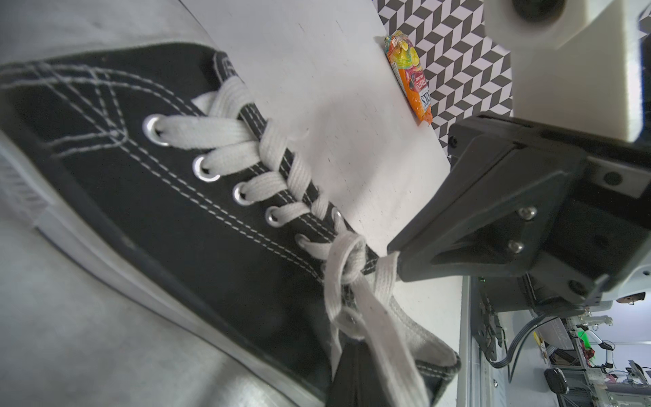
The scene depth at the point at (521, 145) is 108mm.
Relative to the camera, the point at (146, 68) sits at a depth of 72mm.
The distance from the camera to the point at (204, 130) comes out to 81mm.
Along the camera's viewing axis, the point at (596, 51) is 79mm out.
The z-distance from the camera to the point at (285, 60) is 199mm.
